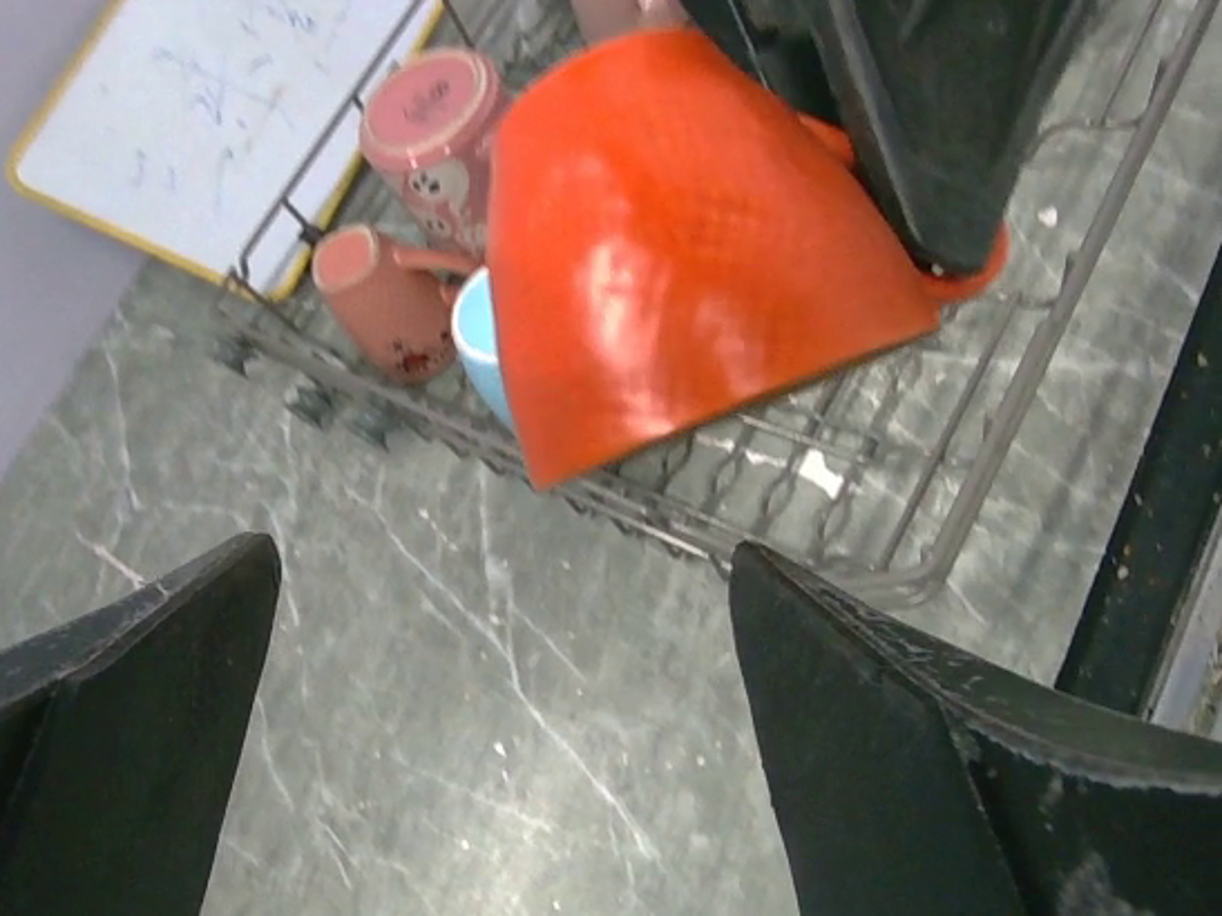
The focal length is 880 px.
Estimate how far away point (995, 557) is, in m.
0.390
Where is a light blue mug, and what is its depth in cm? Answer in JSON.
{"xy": [474, 329], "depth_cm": 41.5}
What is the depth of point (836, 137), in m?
0.132
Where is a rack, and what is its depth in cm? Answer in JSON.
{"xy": [861, 474], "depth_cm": 42.8}
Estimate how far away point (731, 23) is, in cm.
15.1
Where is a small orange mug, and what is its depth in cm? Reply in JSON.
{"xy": [385, 296], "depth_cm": 49.7}
